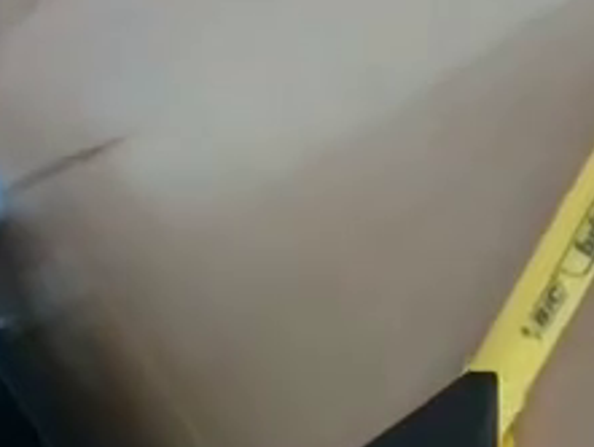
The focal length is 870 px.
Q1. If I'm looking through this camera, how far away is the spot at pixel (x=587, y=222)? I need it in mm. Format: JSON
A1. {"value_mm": 127}

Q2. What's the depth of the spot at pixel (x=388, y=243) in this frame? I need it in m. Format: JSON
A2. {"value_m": 0.148}

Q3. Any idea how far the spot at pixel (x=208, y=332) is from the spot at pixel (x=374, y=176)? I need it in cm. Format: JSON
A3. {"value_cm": 4.7}

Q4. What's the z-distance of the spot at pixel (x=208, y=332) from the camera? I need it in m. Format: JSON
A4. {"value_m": 0.170}

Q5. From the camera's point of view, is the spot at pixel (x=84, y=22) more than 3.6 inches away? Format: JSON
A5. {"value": true}

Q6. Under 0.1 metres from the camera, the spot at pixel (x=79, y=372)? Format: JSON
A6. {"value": false}

